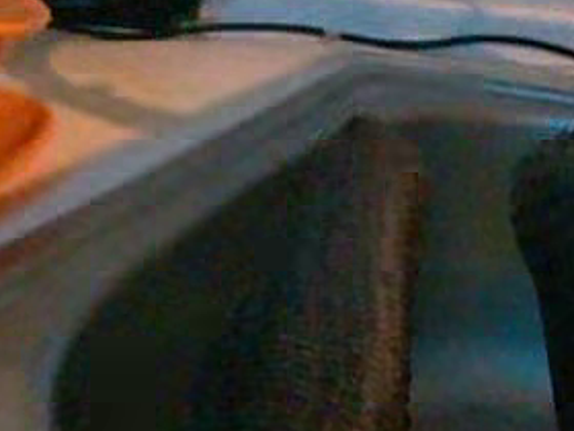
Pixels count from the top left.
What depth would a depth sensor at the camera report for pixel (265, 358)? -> 6.5 centimetres, roughly.
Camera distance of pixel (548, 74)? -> Roughly 48.0 centimetres from the viewpoint.
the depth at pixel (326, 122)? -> 41.8 centimetres.
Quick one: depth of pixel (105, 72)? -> Looks like 48.6 centimetres.
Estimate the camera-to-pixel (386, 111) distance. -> That's 43.3 centimetres.
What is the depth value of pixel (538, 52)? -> Maybe 49.5 centimetres.
